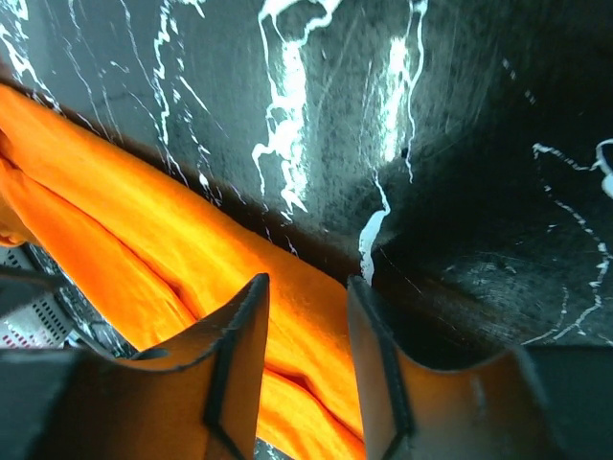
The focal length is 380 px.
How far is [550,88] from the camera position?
8.6 cm

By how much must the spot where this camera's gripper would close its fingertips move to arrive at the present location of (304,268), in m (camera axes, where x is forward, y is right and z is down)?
(0.016, -0.001, -0.004)

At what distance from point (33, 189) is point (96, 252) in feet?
0.292

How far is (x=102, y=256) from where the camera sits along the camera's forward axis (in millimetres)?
282

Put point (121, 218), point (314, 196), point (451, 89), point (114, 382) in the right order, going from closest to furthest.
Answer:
1. point (114, 382)
2. point (451, 89)
3. point (314, 196)
4. point (121, 218)

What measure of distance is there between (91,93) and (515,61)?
0.705 ft

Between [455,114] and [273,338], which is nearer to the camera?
[455,114]

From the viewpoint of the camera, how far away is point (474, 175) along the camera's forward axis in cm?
10.7

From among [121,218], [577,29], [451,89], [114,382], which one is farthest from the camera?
[121,218]

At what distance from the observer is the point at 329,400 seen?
18.6 cm

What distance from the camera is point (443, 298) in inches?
5.38

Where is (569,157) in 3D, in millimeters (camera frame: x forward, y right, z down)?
(91, 63, -19)

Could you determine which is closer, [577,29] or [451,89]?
[577,29]

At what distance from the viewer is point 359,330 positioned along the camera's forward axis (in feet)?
0.359

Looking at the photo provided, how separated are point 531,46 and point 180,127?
0.478 feet

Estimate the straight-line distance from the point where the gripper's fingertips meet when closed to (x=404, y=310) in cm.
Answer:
4.2

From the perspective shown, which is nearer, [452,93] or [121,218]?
[452,93]

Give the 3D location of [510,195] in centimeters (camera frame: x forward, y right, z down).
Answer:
(10.4, 5.6, -1.1)

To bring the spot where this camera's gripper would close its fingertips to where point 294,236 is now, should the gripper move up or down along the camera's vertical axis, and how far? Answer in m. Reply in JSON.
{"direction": "up", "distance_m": 0.018}

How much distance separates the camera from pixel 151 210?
209 mm

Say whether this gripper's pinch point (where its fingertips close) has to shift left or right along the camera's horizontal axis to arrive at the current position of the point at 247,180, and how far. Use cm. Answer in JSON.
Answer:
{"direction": "left", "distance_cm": 2.6}

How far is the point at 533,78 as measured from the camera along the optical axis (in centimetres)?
8.7

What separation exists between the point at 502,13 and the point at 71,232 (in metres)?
0.322

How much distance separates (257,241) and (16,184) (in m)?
0.273

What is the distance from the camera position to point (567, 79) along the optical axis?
8.3 cm

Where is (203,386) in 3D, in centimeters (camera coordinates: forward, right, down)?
(6.1, -1.7, 2.5)

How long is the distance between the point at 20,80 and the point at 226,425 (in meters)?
0.296
